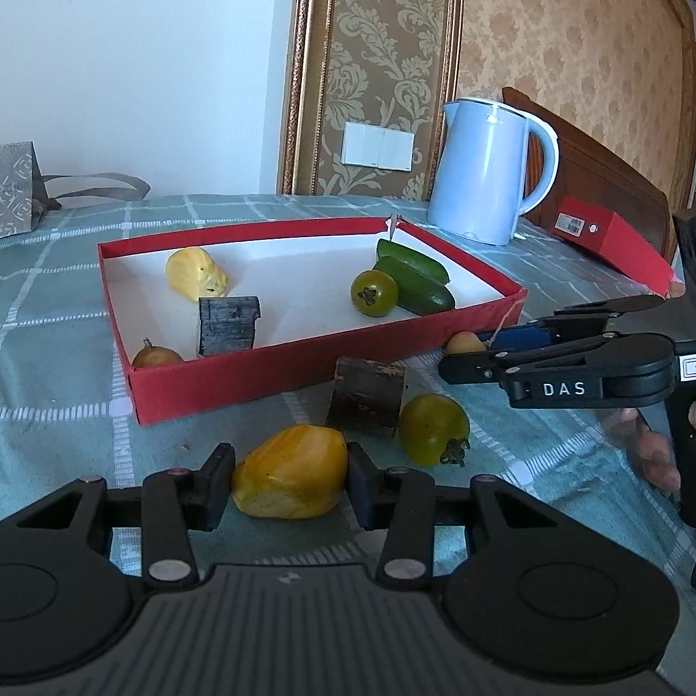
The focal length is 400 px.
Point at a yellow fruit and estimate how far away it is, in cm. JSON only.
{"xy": [290, 471], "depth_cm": 13.0}
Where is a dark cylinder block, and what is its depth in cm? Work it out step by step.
Location: (366, 395)
Edges: (360, 430), (372, 361)
Apparent size = √((372 − 360)² + (430 − 361)²) = 70 px
True size ≈ 3.3 cm
Depth = focal length × true size / apparent size = 400 × 3.3 / 70 = 18.9 cm
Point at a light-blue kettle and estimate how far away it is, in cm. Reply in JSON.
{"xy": [488, 171], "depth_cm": 52.0}
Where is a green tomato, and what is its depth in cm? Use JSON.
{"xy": [432, 428], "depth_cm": 16.6}
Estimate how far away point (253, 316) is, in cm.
21.6
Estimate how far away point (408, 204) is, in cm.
71.1
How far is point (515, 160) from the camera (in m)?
0.51
